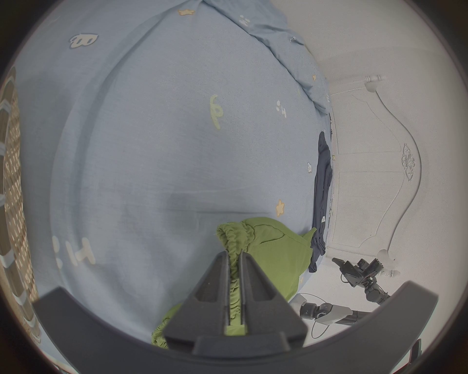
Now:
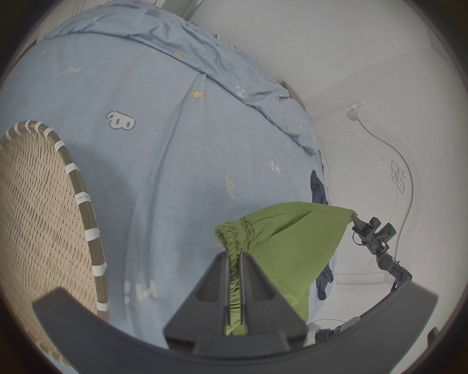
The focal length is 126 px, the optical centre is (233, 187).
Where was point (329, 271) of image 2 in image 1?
[323, 243]
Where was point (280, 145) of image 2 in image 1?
[289, 89]
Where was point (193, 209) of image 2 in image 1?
[151, 132]
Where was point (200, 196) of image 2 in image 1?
[165, 116]
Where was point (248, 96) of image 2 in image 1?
[254, 26]
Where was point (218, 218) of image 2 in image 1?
[191, 150]
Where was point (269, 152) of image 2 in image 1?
[276, 90]
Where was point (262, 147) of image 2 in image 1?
[267, 81]
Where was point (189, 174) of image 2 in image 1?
[152, 85]
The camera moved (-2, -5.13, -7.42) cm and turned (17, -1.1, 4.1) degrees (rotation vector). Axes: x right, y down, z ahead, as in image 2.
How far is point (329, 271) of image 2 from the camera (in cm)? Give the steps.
Match in image 1: (323, 243)
Lens distortion: too large to triangulate
Depth by eye ≈ 52.9 cm
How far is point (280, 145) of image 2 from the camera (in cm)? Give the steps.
Match in image 1: (289, 89)
Lens distortion: too large to triangulate
Depth by eye ≈ 46.6 cm
